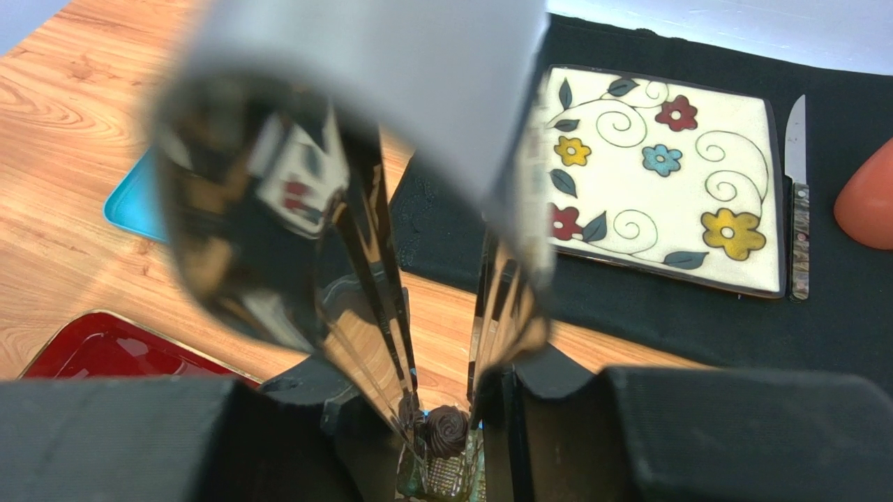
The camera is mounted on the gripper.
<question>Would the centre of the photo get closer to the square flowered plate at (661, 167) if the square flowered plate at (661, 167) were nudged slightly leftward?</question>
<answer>yes</answer>
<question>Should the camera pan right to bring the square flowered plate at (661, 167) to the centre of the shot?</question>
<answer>yes</answer>
